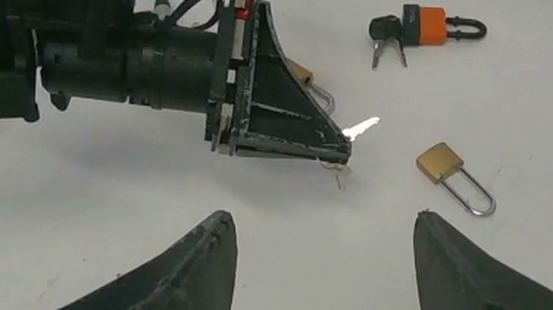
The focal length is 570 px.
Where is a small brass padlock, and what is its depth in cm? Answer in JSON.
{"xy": [439, 162], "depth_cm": 46.6}
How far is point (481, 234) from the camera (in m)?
0.435
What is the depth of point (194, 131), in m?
0.529
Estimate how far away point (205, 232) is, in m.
0.124
